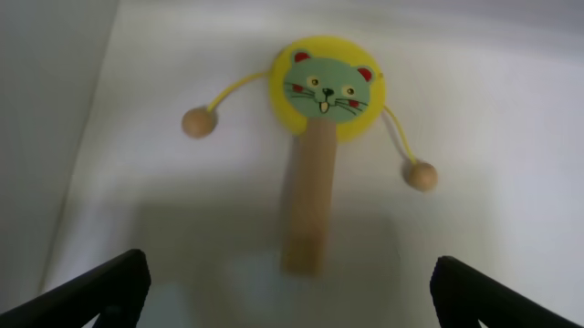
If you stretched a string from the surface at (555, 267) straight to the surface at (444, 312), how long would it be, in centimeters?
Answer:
10.1 cm
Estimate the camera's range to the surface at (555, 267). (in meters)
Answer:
0.145 m
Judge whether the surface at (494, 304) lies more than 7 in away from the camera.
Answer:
No
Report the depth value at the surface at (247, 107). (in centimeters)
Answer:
15.2 cm
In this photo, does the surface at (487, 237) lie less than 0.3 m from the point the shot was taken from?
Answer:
Yes
